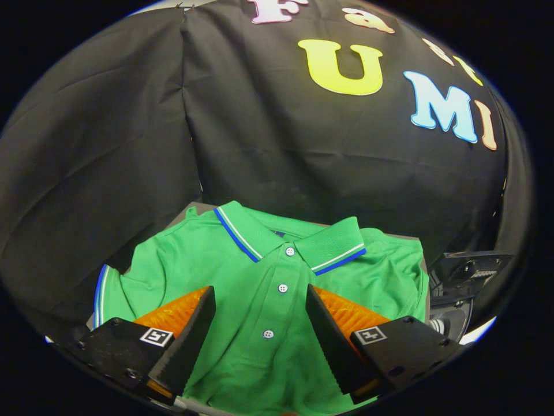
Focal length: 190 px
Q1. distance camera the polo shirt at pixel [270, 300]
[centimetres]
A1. Roughly 15.5 centimetres.

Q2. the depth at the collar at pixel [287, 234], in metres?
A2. Roughly 0.241 metres.

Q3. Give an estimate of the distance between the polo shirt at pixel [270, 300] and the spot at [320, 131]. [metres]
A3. Roughly 0.679 metres.

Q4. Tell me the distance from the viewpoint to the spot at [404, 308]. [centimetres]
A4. Roughly 13.5 centimetres.

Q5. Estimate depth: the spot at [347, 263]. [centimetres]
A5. Roughly 19.6 centimetres.

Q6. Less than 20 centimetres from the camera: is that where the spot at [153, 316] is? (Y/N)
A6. Y.

